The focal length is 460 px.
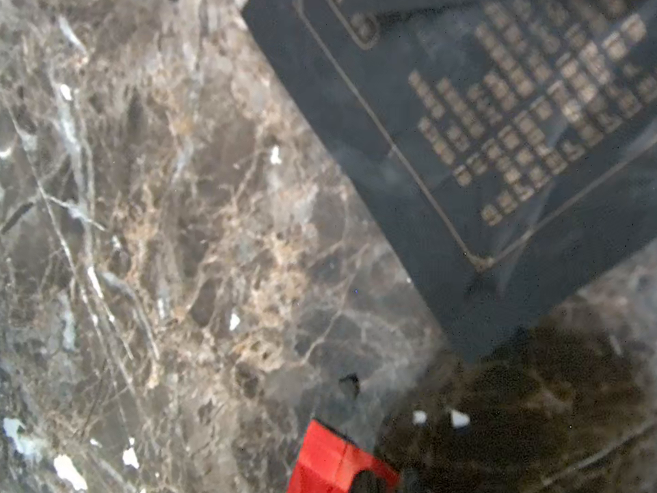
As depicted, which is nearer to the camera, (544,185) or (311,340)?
(544,185)

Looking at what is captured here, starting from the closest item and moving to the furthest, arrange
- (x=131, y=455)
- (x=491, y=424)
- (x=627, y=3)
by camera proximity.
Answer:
(x=627, y=3) → (x=491, y=424) → (x=131, y=455)

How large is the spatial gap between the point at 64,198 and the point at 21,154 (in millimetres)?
19

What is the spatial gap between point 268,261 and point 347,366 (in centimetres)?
2.8

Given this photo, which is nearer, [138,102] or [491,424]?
[491,424]

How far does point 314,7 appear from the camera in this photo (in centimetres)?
8.5

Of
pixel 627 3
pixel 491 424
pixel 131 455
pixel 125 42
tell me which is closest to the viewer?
pixel 627 3

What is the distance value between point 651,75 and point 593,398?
0.052m

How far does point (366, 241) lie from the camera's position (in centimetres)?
9.3

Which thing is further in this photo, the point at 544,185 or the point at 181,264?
the point at 181,264

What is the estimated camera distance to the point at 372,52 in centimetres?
8.2

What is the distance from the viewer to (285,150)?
0.320ft

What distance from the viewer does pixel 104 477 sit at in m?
0.144

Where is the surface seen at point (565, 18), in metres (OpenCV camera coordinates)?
(0.038, -0.034, 0.067)

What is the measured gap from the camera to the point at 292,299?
104 millimetres

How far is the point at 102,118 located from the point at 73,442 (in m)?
0.090

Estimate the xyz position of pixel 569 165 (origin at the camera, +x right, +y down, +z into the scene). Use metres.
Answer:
(0.040, -0.013, 0.072)

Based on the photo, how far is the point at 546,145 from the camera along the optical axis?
74mm

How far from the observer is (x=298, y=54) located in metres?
0.089

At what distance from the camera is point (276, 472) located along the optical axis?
115 mm

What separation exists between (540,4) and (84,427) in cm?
15.3

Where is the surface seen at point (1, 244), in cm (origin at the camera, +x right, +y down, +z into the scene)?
(-9.4, -0.1, 14.6)

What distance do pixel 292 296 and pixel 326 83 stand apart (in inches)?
1.69
